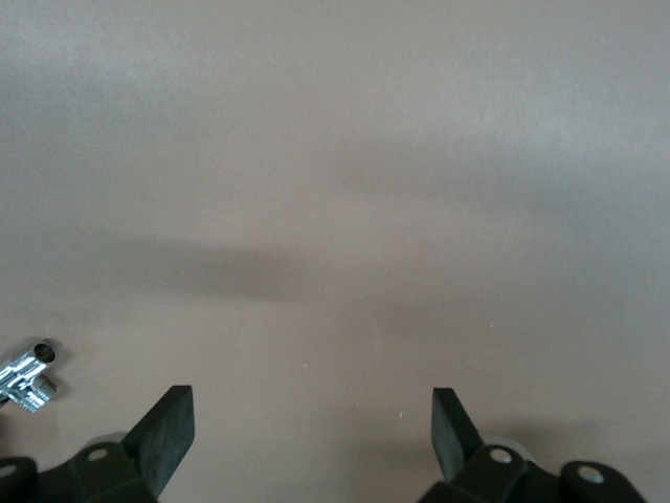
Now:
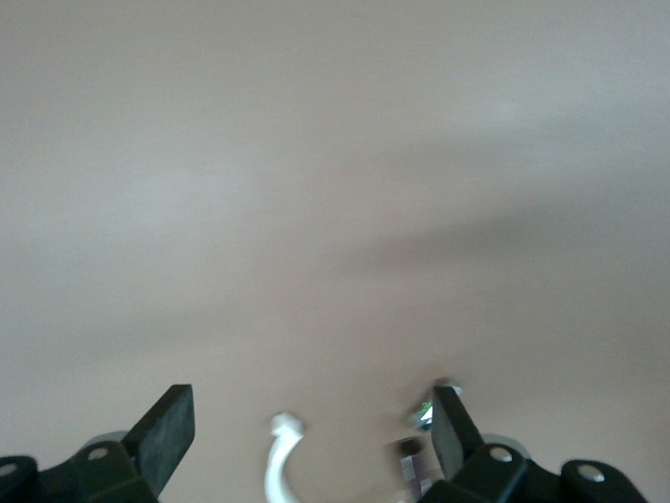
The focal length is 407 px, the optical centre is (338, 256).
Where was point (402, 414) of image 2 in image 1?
out of view
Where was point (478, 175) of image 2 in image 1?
[153, 16]
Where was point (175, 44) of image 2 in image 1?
out of view
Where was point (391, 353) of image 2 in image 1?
out of view
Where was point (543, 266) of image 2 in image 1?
[235, 220]
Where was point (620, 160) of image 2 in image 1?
[401, 91]
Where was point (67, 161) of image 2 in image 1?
out of view
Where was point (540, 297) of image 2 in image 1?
[220, 266]
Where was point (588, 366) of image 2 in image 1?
[272, 388]
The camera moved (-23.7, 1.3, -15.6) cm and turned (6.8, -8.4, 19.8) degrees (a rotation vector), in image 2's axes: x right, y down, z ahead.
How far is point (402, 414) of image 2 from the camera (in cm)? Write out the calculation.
Match in image 1: out of view, so can't triangulate
Estimated depth ≈ 44.5 cm
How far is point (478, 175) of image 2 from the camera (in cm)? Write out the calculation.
Match in image 1: (153, 16)
Lens distortion: small
Corrected for the turn = (153, 16) rotated by (-6.8, 8.4, -19.8) degrees = (173, 146)
Parallax in x = 173 − 478 = -305 px
Pixels from centre = 173 − 338 = -165 px
Depth = (focal length × move right − pixels from centre × move ahead) / parallax = (407 × (-23.7) − (-165) × (-15.6)) / (-305) = (-9645.9 − 2574) / (-305) = -12219.9 / (-305) = 40.1 cm
